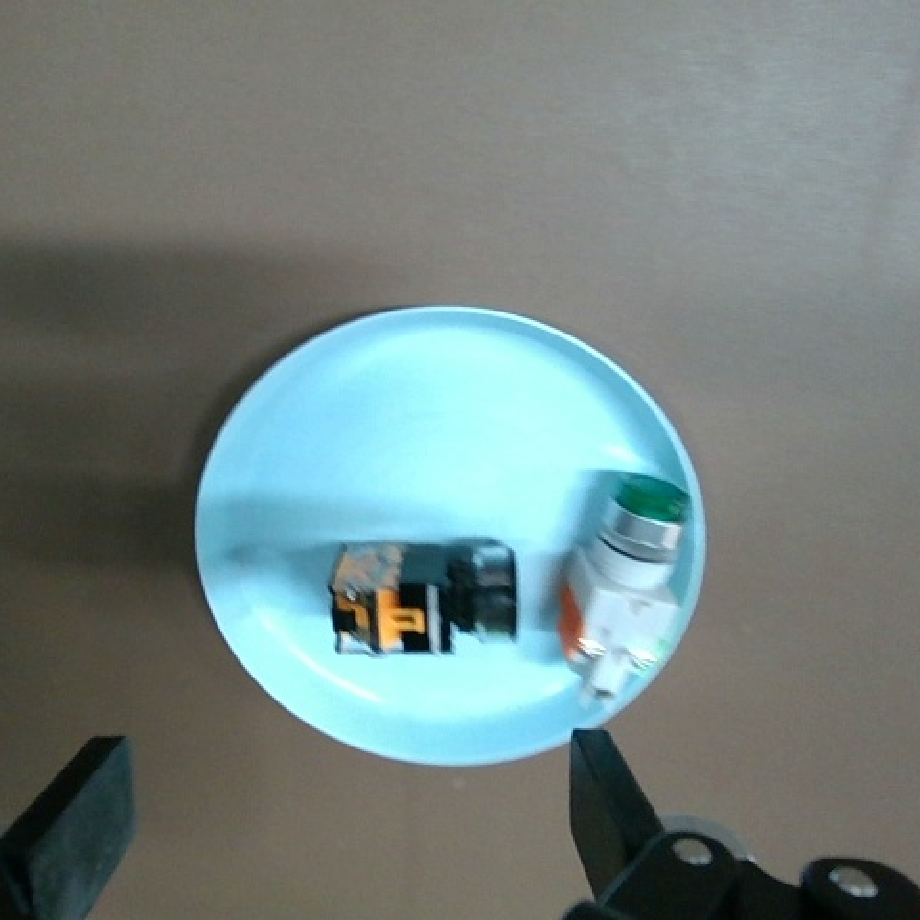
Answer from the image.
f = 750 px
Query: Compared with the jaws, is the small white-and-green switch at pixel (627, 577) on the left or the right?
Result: right
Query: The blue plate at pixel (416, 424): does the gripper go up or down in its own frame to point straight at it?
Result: up
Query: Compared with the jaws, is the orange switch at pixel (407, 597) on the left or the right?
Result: right
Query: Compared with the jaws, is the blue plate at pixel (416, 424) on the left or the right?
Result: right
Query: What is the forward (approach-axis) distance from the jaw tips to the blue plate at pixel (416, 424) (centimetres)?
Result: approximately 11.1 centimetres
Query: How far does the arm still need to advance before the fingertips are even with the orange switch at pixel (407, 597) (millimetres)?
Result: approximately 94 millimetres
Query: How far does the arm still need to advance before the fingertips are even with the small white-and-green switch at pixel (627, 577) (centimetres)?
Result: approximately 9.1 centimetres
